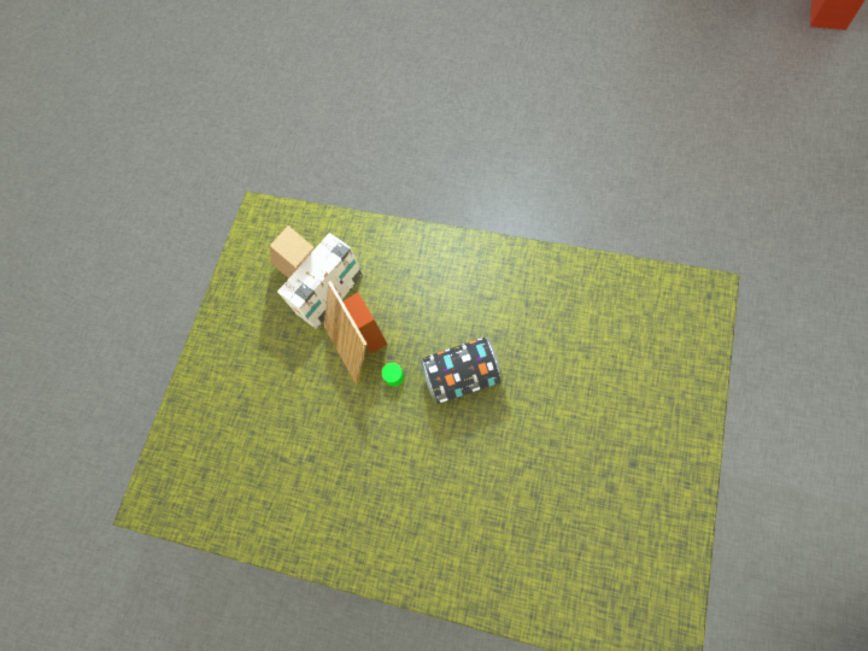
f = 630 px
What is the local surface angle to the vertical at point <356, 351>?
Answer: roughly 20 degrees
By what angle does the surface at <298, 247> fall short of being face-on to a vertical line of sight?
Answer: roughly 25 degrees
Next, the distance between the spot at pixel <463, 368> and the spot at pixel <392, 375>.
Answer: roughly 12.2 centimetres
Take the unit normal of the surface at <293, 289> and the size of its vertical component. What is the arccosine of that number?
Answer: roughly 0 degrees
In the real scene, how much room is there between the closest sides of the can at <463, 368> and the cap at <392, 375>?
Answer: roughly 3.2 centimetres
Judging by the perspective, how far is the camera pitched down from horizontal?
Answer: roughly 68 degrees
